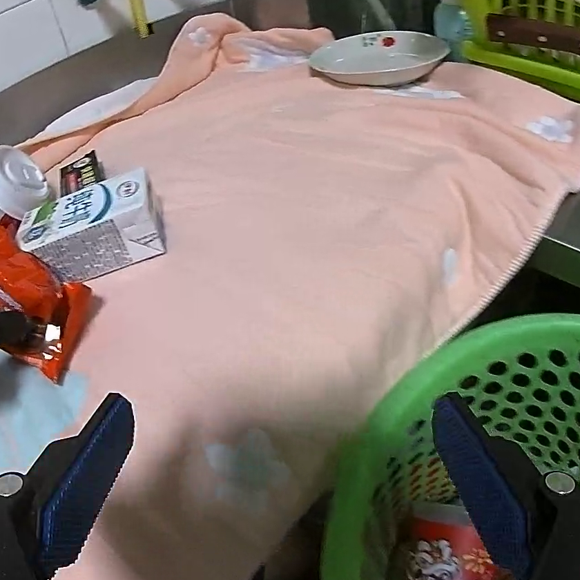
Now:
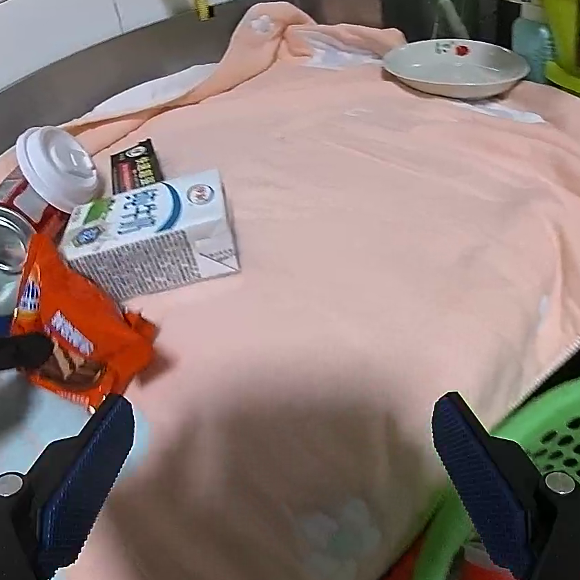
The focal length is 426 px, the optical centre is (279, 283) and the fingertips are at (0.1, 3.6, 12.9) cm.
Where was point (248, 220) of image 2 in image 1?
[175, 211]
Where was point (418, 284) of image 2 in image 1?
[323, 249]
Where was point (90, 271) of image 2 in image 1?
[38, 262]
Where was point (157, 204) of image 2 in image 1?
[92, 201]
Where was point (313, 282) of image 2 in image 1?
[228, 256]
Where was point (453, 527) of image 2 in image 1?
[363, 462]
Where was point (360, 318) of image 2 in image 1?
[269, 284]
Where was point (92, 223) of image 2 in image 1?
[39, 223]
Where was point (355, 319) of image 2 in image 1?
[264, 285]
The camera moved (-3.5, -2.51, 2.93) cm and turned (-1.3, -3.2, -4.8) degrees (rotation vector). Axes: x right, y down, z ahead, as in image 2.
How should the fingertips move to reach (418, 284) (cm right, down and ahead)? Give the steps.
In image 1: (323, 249)
Lens distortion: too large to triangulate
Depth by eye: about 22.6 cm
Right of the camera: about 7.7 cm
Down from the camera: about 0.0 cm
Offset = (right, down, depth) - fingertips = (7.7, 0.0, 22.6) - (0.1, 3.6, 12.9) = (7.6, -3.6, 9.7) cm
Would closing now pinch that exact spot? no
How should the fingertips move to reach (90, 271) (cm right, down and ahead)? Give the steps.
In image 1: (38, 262)
Lens distortion: too large to triangulate
Depth by eye: about 23.4 cm
Right of the camera: about -11.1 cm
Down from the camera: about -0.8 cm
Offset = (right, down, depth) - fingertips = (-11.1, -0.8, 23.4) - (0.1, 3.6, 12.9) = (-11.2, -4.4, 10.5) cm
Would closing now pinch that exact spot? no
